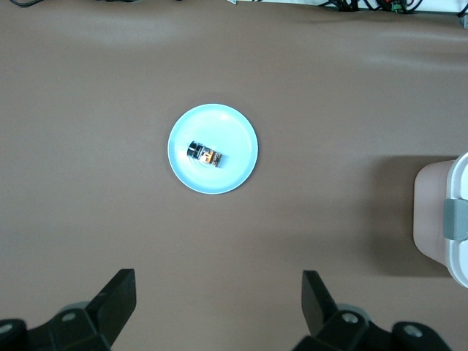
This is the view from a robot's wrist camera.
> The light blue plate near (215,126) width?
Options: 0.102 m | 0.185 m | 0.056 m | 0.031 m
0.185 m
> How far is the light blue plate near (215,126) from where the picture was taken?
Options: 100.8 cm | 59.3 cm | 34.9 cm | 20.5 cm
59.3 cm
